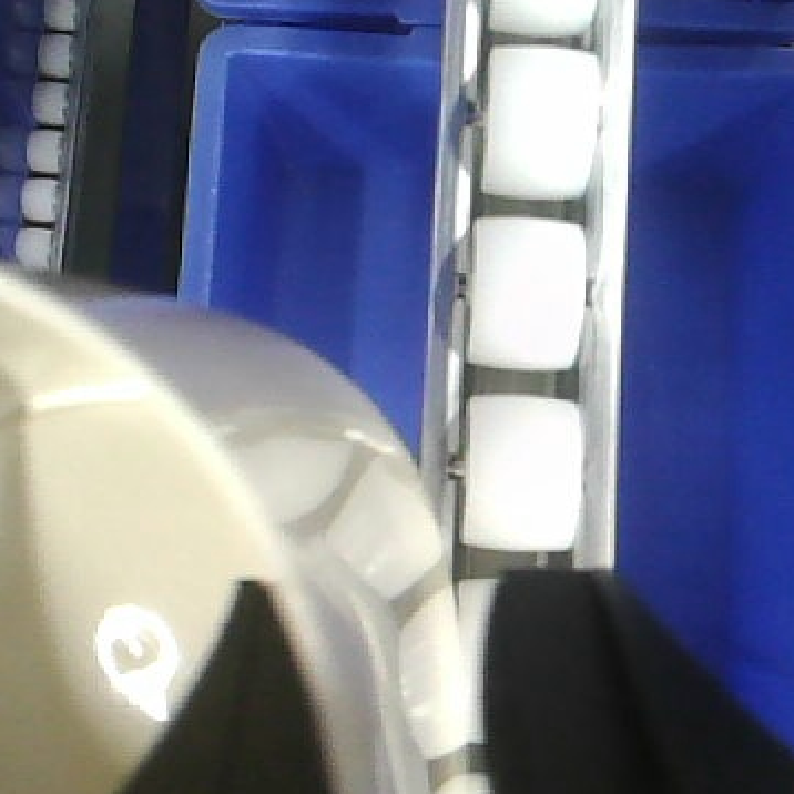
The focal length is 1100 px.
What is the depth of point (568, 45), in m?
0.230
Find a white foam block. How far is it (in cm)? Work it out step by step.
Location: (544, 89)
Opposite edges: (537, 197), (546, 46)
Size in pixels = sqrt((546 - 537)^2 + (197 - 46)^2) = 151 px
True size: about 3.0 cm
Distance = focal length * true size / size in pixels = 1100 * 3.0 / 151 = 21.9 cm
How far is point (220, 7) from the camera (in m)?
0.602
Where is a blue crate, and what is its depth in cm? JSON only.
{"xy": [313, 167], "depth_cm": 72.1}
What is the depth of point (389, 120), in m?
0.668
